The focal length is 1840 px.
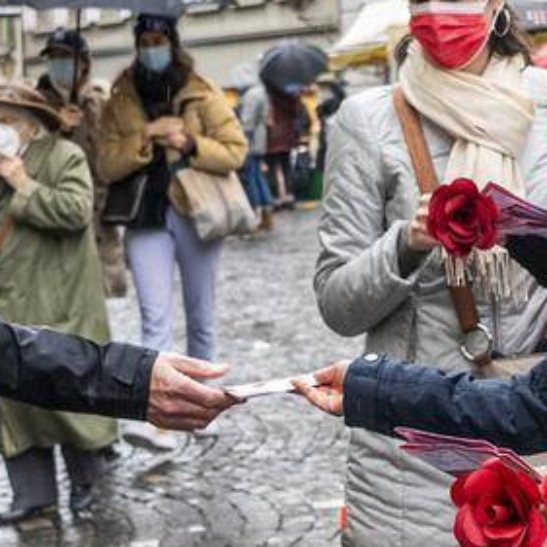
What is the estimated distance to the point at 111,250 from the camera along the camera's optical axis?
395 inches

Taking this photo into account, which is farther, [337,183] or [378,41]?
[378,41]

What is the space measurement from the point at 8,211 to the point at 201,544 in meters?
1.70

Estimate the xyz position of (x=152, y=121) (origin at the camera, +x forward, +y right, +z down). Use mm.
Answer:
(9233, -600, -754)

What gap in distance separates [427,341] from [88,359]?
2.51 feet

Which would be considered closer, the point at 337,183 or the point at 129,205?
the point at 337,183

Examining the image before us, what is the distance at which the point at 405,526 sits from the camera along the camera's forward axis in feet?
11.5

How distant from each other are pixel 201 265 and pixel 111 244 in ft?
2.12

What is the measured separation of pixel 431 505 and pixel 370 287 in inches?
17.2

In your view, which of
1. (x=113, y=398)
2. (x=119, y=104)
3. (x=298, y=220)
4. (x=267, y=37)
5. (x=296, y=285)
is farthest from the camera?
(x=267, y=37)

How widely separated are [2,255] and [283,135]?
795 inches

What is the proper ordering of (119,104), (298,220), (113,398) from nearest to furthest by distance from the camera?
(113,398)
(119,104)
(298,220)

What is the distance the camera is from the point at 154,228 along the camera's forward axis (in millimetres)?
9366

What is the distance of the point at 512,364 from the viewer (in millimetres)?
3628

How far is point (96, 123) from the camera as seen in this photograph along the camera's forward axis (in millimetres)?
9388

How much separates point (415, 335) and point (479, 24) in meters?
0.65

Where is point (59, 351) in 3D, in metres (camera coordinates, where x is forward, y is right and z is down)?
(3.20, -0.37, 0.14)

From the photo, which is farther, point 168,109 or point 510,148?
point 168,109

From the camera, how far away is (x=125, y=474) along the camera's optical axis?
8.91m

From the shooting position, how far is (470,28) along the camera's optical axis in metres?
3.74

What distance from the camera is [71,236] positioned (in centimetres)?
810

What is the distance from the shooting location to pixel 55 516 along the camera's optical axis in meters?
8.05

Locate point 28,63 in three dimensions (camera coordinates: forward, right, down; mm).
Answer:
(54001, -7115, -6086)
